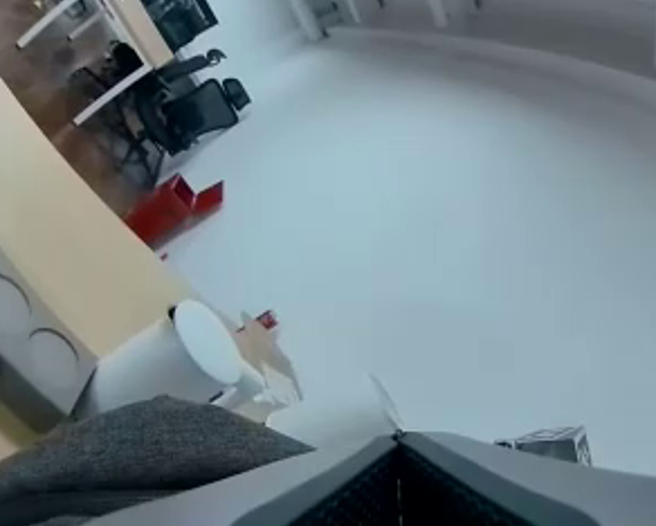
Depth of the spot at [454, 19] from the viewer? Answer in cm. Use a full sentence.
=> Looking through the camera, the spot at [454, 19] is about 208.5 cm away.
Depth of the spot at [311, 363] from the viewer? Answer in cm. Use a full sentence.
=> Looking through the camera, the spot at [311, 363] is about 97.5 cm away.
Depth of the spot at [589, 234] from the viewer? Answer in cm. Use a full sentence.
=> Looking through the camera, the spot at [589, 234] is about 79.3 cm away.
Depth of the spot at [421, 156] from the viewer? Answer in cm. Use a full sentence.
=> Looking through the camera, the spot at [421, 156] is about 141.9 cm away.
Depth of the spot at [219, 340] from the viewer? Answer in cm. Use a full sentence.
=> Looking through the camera, the spot at [219, 340] is about 49.7 cm away.
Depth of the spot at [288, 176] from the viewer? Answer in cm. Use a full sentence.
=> Looking through the camera, the spot at [288, 176] is about 182.1 cm away.
